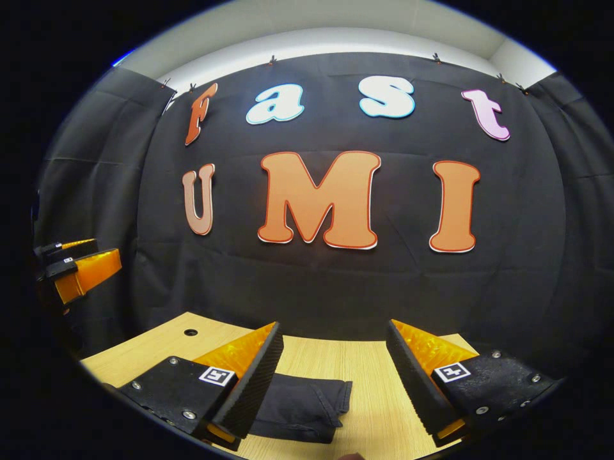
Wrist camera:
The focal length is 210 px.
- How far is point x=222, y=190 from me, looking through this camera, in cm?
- 70.8cm or so.
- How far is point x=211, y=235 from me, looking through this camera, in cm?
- 73.1cm or so.
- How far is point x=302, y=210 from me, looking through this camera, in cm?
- 61.1cm or so.
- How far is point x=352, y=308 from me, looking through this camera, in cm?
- 60.1cm or so.
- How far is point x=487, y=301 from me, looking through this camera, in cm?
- 47.1cm or so.
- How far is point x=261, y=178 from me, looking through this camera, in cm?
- 66.0cm or so.
